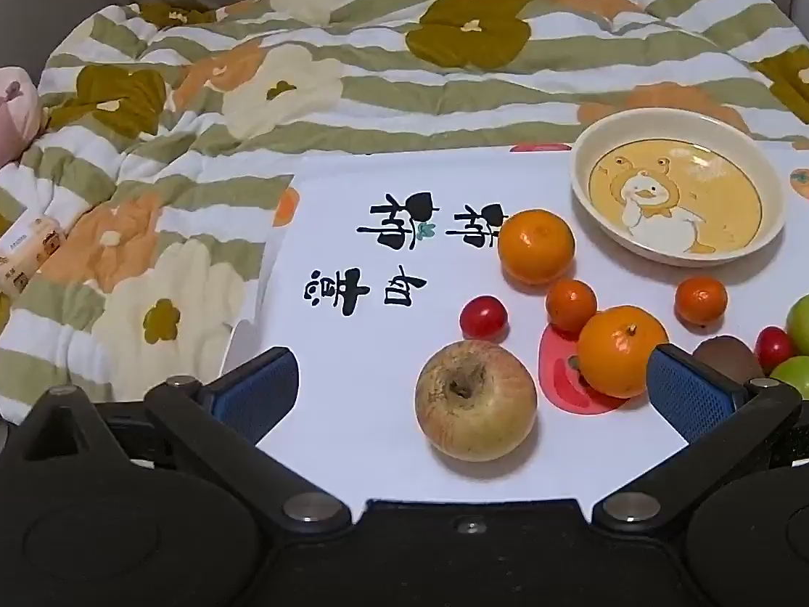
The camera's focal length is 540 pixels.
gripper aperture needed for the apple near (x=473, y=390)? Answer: 7.1cm
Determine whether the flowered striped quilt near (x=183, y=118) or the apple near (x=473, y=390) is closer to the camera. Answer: the apple
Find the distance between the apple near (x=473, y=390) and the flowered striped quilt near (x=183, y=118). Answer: 93.8cm
